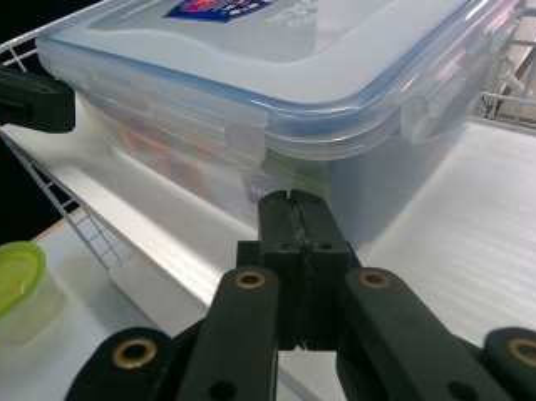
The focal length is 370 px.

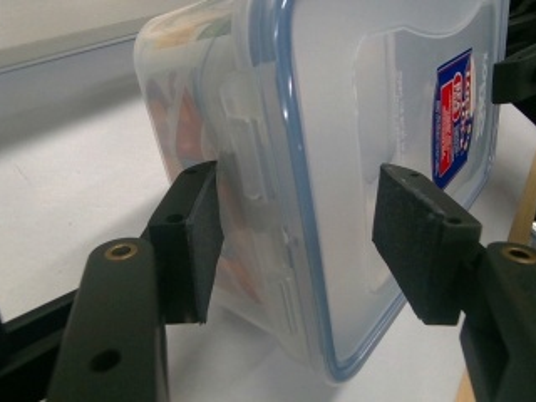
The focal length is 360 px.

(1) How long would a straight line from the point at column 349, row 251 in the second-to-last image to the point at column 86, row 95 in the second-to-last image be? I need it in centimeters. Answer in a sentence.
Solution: The real-world distance between the point at column 349, row 251 in the second-to-last image and the point at column 86, row 95 in the second-to-last image is approximately 17.7 cm.
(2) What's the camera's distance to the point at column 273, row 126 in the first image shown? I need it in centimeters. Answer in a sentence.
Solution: The distance from the camera to the point at column 273, row 126 in the first image shown is 10.3 cm.
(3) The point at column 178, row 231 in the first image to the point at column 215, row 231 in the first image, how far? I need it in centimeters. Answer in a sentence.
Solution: Measured point to point, the point at column 178, row 231 in the first image and the point at column 215, row 231 in the first image are 1.7 cm apart.
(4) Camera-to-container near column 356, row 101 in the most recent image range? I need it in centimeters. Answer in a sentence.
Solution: The camera is separated from the container near column 356, row 101 in the most recent image by 10.7 cm.
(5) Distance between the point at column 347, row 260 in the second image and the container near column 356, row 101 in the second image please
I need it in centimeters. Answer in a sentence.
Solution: The distance from the point at column 347, row 260 in the second image to the container near column 356, row 101 in the second image is 4.9 cm.
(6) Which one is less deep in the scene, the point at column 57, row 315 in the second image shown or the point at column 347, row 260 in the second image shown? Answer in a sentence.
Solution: Of the point at column 347, row 260 in the second image shown and the point at column 57, row 315 in the second image shown, the one nearer the lens is the point at column 57, row 315 in the second image shown.
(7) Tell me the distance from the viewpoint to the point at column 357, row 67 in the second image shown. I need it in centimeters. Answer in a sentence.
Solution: Relative to the camera, the point at column 357, row 67 in the second image shown sits at a depth of 10.4 cm.
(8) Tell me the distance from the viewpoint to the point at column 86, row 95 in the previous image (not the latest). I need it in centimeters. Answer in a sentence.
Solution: Looking through the camera, the point at column 86, row 95 in the previous image (not the latest) is about 19.3 cm away.
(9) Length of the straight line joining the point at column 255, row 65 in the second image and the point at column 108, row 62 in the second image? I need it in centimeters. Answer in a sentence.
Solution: Measured in 3D, the distance from the point at column 255, row 65 in the second image to the point at column 108, row 62 in the second image is 15.6 cm.
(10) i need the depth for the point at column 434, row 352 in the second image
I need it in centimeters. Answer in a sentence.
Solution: The depth of the point at column 434, row 352 in the second image is 19.4 cm.
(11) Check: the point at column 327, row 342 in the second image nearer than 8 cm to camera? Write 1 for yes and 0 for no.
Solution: 0
